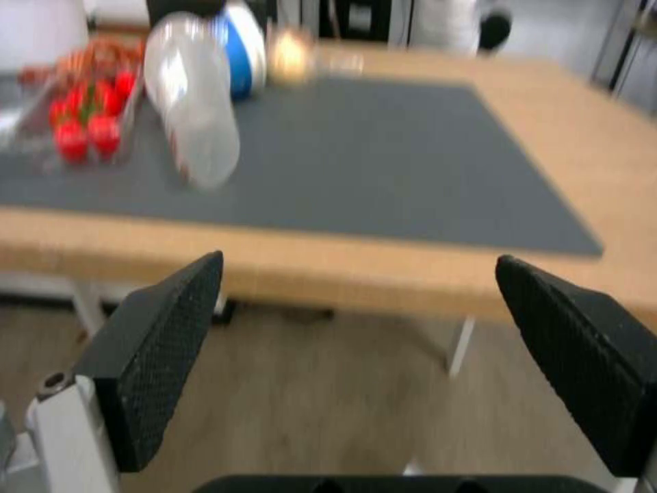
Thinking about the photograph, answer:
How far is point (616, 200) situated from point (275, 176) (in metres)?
0.307

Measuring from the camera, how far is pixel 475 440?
3.155 feet

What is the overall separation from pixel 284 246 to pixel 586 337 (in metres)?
0.186

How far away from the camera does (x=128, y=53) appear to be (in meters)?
0.500

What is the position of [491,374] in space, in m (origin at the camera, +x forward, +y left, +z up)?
(1.119, -0.543, -0.322)

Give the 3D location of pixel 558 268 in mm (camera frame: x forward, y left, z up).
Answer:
(226, -156, -11)

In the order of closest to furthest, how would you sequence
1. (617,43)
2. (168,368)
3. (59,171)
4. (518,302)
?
1. (168,368)
2. (518,302)
3. (59,171)
4. (617,43)

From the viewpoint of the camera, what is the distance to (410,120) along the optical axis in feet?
1.406

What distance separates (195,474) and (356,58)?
2.806ft

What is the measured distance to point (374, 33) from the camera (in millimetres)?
2586

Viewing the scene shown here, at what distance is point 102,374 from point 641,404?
109 mm

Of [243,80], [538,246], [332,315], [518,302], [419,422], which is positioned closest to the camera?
[518,302]

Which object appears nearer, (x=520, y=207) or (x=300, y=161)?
(x=520, y=207)

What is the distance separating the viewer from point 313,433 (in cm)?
94.9

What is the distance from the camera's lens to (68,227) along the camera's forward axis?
0.252 metres

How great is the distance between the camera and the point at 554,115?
18.02 inches

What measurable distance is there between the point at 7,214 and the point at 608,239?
0.471 meters

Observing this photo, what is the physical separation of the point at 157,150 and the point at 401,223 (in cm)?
25.9

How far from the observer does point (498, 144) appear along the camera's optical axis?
0.377m

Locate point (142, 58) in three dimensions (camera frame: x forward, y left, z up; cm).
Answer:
(48.9, 28.1, 21.1)

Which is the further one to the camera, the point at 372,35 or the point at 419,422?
the point at 372,35

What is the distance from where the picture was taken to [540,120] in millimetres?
438

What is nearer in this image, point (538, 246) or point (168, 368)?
point (168, 368)
